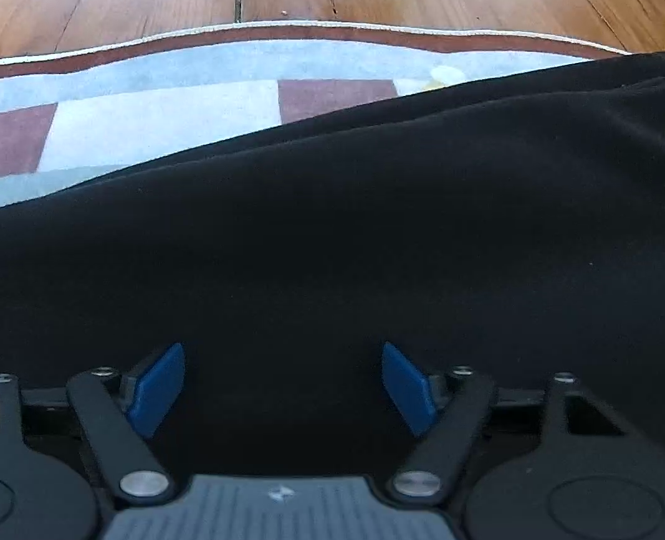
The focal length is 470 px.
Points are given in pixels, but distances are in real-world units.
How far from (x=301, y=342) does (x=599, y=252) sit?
13.4 centimetres

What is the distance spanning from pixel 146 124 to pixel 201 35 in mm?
84

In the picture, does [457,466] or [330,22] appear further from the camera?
[330,22]

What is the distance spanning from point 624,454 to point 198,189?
159 mm

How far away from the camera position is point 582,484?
0.062 m

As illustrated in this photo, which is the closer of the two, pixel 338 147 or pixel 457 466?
pixel 457 466

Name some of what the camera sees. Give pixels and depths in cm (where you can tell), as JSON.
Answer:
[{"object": "patterned rug", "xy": [12, 131]}, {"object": "black garment", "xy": [336, 205], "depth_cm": 17.4}]

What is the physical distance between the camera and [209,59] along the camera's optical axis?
0.860ft

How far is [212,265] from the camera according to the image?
0.544 feet

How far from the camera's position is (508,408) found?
9.9 cm

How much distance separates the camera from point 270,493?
0.063 m

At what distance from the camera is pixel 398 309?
0.553 ft

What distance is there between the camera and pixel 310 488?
0.064m

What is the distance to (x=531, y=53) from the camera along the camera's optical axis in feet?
0.957

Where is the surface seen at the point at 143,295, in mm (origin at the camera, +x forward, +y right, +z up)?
(162, -69, -9)

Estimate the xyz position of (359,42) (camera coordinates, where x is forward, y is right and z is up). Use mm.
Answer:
(276, 21, 146)

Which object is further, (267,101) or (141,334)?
(267,101)

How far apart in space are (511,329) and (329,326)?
70mm
